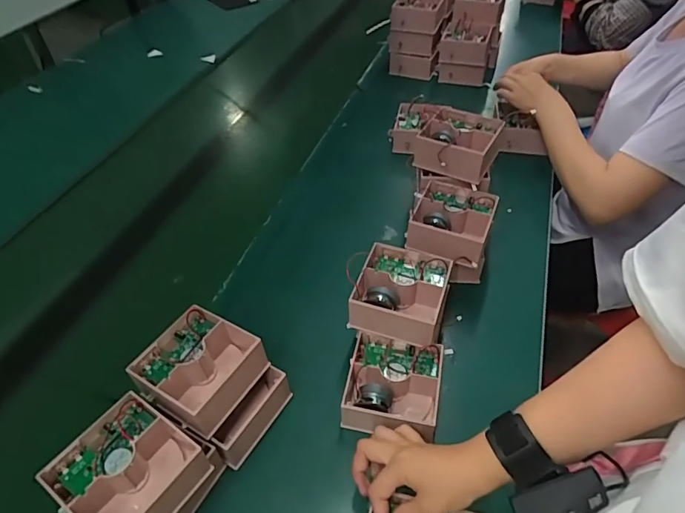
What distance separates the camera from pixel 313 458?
503 millimetres

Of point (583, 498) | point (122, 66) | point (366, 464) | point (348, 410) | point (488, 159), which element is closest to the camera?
point (583, 498)

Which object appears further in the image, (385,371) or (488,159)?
(488,159)

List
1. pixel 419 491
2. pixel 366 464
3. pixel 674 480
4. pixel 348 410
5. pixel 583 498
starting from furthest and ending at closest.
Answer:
pixel 348 410 > pixel 366 464 > pixel 419 491 > pixel 583 498 > pixel 674 480

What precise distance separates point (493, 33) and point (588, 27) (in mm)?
343

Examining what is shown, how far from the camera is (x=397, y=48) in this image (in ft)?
3.37

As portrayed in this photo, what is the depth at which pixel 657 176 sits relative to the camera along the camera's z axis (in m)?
0.63

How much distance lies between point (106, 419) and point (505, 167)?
72.0 centimetres

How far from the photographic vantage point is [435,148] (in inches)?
25.37

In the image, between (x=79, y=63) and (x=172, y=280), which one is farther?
(x=79, y=63)

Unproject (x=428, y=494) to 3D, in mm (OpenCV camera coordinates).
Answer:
(73, 200, 394)

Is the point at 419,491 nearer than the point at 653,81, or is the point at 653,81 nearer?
the point at 419,491

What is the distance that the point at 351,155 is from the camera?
0.89m

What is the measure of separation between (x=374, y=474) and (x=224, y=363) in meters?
0.20

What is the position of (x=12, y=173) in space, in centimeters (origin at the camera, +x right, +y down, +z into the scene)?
(-88.2, -22.1, 124.9)

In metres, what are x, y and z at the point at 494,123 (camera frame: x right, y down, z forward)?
(0.220, -0.193, 0.679)

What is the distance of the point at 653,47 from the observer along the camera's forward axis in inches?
28.26

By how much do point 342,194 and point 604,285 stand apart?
0.53 m

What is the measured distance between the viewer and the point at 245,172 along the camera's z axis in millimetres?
918

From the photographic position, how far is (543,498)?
360 millimetres

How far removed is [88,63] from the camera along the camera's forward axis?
1247mm

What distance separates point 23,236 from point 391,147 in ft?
2.24

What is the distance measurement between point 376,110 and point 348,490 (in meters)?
0.73
